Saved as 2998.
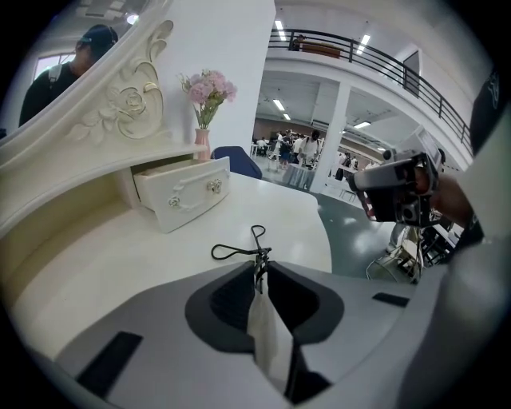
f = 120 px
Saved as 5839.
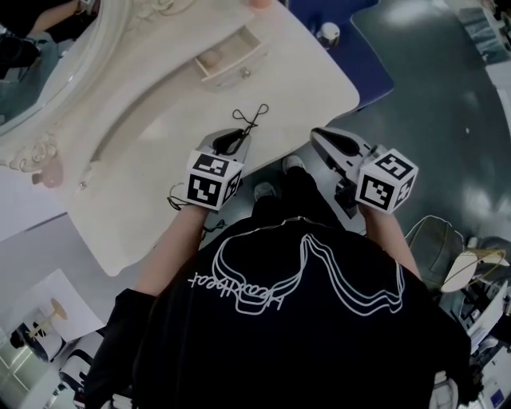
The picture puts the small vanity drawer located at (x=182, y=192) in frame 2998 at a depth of 0.141m.
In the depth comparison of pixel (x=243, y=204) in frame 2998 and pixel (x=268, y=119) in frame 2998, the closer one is pixel (x=243, y=204) in frame 2998.
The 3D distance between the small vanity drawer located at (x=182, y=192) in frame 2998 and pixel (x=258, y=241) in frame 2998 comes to 0.120m.
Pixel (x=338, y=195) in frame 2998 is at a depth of 2.533m.
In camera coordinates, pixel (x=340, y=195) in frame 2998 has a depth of 2.534m.
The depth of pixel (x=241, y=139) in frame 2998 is 0.683m.
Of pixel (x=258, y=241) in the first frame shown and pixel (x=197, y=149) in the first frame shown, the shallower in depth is pixel (x=258, y=241) in the first frame shown.
